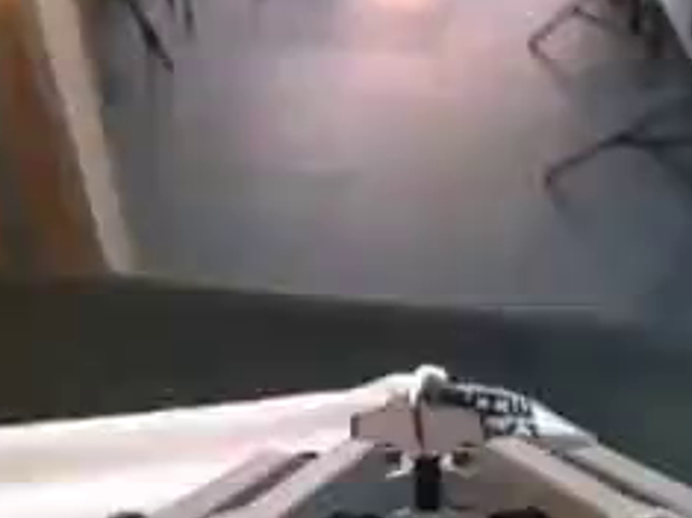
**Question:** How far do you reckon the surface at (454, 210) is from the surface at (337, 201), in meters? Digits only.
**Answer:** 0.30

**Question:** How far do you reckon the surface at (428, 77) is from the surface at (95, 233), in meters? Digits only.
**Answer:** 2.16

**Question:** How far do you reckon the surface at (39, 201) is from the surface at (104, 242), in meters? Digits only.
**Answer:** 0.10

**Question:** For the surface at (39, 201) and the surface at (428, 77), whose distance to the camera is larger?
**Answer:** surface at (428, 77)

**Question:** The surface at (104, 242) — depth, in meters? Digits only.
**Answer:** 1.14

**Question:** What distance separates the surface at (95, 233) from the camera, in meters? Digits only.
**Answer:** 1.12

